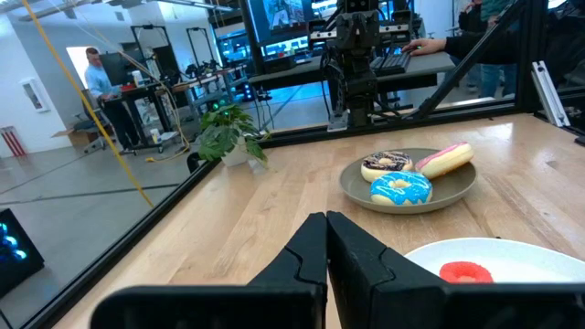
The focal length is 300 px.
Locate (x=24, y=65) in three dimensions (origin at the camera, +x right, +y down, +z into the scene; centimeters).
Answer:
(-428.3, -161.8, 463.9)

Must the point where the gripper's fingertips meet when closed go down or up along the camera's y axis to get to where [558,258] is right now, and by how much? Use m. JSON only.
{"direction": "down", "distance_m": 0.062}

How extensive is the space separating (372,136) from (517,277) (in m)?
0.495

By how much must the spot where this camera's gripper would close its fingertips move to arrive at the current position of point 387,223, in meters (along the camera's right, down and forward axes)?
(0.114, 0.056, 0.288)

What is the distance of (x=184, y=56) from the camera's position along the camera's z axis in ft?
16.143

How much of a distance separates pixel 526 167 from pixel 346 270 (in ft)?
1.679

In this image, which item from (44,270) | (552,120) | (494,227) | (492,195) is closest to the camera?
(494,227)

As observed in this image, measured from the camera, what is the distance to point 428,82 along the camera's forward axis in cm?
109.6

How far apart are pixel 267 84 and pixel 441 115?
788 mm

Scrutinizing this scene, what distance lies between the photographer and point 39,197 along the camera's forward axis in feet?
11.251

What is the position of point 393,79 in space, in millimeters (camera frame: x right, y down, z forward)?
(371, -329, 1108)

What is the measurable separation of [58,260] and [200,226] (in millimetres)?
2342

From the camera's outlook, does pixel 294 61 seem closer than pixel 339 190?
No

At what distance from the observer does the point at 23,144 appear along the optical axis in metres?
4.929

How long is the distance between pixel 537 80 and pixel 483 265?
53.6 cm

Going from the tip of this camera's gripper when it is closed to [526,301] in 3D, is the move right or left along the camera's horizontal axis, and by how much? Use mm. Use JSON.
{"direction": "right", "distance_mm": 17}

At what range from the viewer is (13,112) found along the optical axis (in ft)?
15.648

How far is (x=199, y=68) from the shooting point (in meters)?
4.539

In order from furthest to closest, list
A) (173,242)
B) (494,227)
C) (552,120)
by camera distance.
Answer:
(552,120), (173,242), (494,227)

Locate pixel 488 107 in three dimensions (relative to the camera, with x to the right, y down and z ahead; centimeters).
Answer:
(46.2, -14.3, 69.8)

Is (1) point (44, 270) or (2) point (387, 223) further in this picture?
(1) point (44, 270)

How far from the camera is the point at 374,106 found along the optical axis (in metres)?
0.733

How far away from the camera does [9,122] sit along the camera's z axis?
15.704ft

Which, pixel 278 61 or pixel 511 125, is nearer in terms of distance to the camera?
pixel 511 125

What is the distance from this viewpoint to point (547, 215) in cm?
34.7

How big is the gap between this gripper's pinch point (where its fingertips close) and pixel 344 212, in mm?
344

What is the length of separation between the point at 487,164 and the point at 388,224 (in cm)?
23.2
